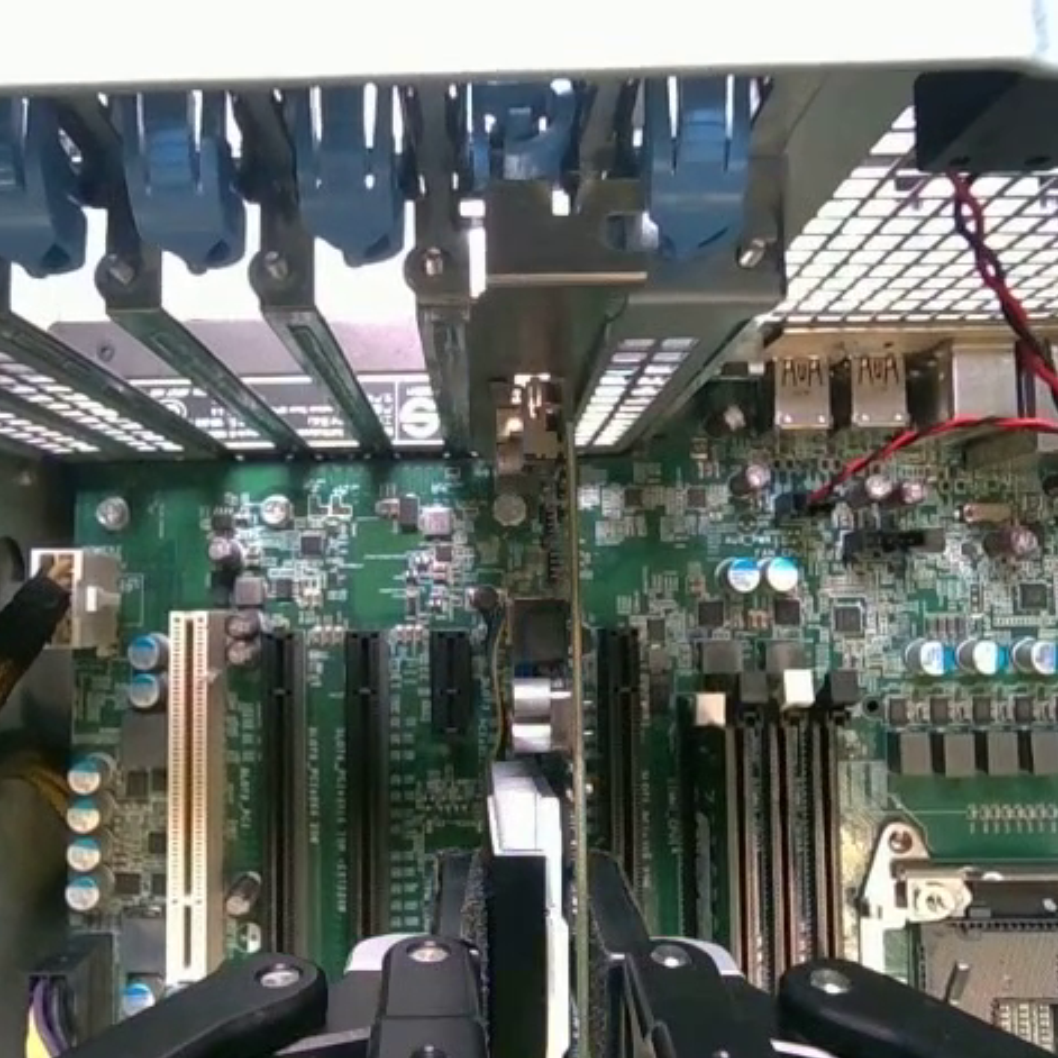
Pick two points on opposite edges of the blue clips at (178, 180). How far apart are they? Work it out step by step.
True size ≈ 1.2 cm
Endpoints: (128, 190), (234, 171)
Size in pixels = √((234 − 128)² + (190 − 171)²) = 108 px
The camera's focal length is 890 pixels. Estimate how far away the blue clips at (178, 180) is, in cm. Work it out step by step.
Depth = focal length × true size / size in pixels = 890 × 1.2 / 108 = 9.9 cm
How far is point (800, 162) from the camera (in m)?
0.114
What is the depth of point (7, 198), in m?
0.102
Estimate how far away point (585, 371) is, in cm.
14.5
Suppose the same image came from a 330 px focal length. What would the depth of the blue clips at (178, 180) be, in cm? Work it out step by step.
Depth = focal length × true size / size in pixels = 330 × 1.2 / 108 = 3.7 cm
